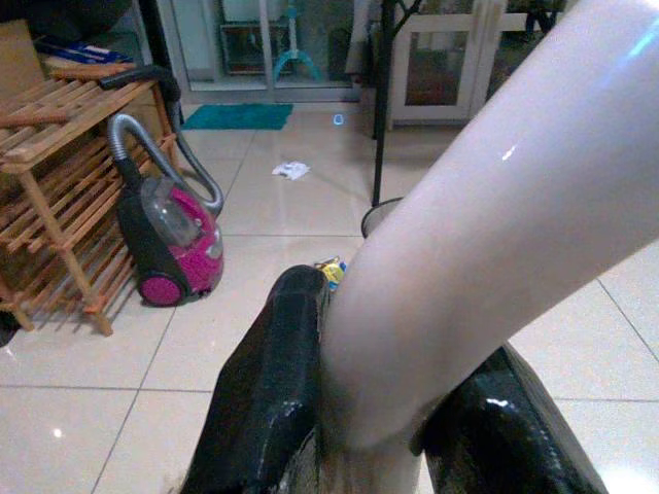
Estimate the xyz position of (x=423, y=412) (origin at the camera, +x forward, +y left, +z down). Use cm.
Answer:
(6.4, -1.4, 2.6)

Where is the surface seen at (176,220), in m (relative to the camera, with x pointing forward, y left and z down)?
(0.982, 0.360, -0.055)

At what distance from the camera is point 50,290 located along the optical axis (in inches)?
40.74

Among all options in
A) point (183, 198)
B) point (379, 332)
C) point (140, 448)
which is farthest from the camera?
point (183, 198)

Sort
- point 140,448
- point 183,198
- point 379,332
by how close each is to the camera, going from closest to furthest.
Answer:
point 379,332
point 140,448
point 183,198

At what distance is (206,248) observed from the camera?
1029 mm

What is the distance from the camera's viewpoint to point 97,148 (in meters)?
1.11

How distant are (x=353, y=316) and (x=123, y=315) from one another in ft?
3.69

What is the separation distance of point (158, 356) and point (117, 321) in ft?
0.55

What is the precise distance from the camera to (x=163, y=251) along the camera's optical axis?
970 mm

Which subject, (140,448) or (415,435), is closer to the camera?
(415,435)

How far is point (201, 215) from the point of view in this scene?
103.7 centimetres

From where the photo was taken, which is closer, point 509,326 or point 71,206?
point 509,326

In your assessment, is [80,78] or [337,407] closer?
[337,407]

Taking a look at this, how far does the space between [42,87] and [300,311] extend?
131.5 centimetres

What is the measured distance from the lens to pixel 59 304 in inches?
40.05

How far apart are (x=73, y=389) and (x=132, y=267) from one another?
1.101ft

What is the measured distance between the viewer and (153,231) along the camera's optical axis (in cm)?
95.6

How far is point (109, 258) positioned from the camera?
1.05m

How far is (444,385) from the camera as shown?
2.40 inches

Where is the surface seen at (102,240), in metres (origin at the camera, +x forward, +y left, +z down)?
(1.082, 0.591, -0.010)

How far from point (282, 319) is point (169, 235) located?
97.3 cm

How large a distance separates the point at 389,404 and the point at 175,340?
39.78 inches
